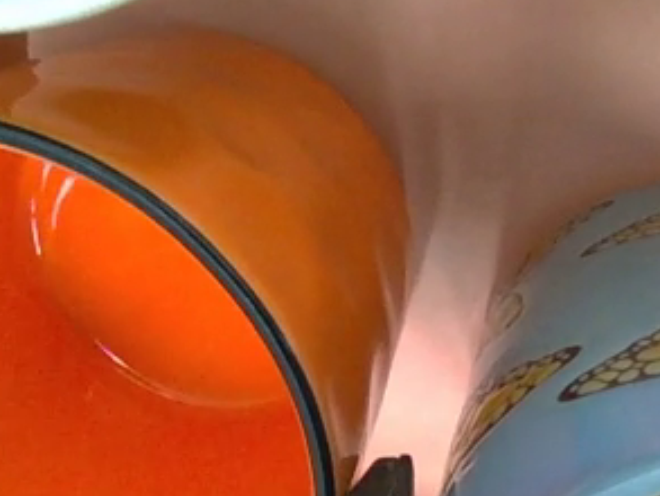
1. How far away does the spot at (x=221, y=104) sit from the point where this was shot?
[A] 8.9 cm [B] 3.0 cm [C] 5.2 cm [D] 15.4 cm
[D]
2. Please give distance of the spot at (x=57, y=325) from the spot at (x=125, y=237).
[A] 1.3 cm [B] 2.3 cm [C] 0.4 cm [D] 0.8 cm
[B]
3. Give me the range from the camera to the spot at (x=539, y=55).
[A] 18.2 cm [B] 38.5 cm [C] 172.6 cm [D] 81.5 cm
[A]
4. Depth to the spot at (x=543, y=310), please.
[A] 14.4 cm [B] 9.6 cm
[A]
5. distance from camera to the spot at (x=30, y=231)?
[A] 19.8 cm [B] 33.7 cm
[A]
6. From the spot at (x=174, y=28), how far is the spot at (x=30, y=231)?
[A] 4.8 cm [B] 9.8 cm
[A]
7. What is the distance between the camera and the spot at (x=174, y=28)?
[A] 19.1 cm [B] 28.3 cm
[A]
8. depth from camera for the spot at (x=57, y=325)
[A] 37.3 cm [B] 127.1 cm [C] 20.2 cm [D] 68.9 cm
[C]
